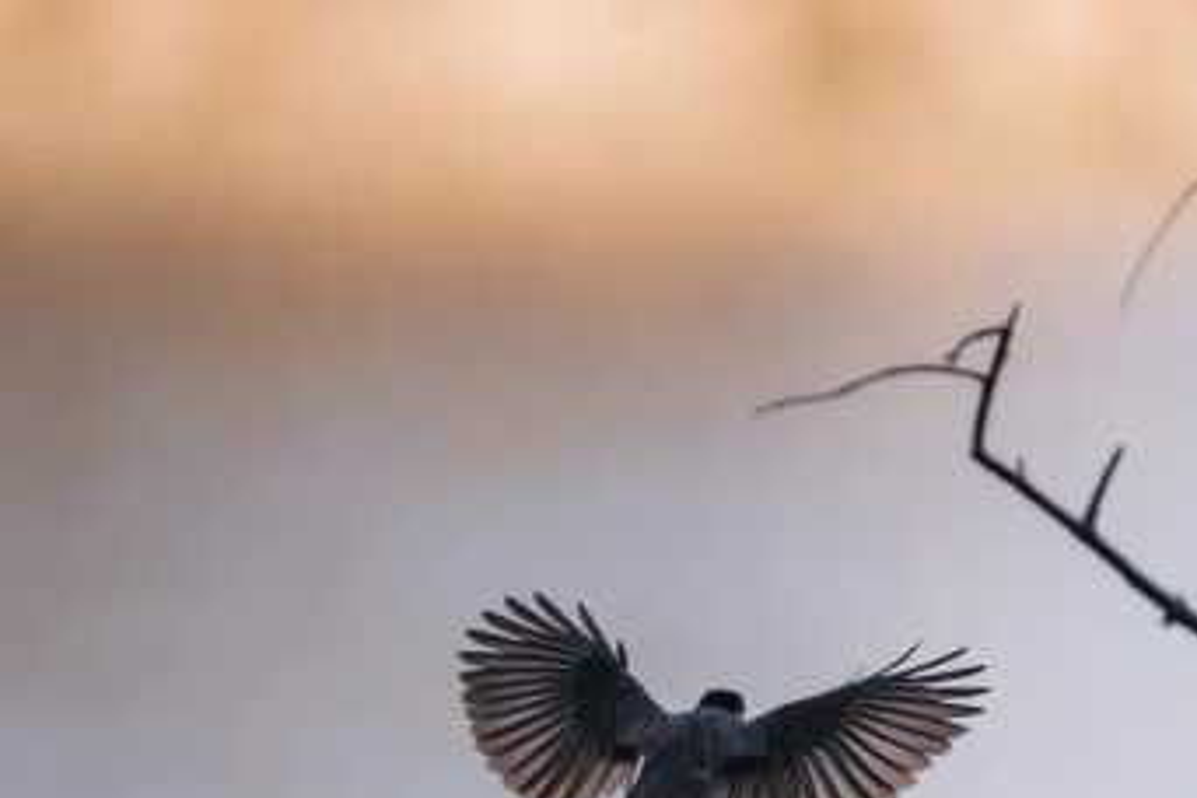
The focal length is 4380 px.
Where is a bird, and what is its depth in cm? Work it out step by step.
Location: (677, 796)
Edge pixels: (509, 789), (978, 712)
Span in the image = sqrt((978 - 509)^2 + (789 - 712)^2) = 475 px
Actual span: about 24.5 cm
Depth = focal length * actual span / span in the image = 4380 * 24.5 / 475 = 225.9 cm
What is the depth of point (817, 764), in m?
2.258
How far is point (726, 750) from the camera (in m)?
2.275
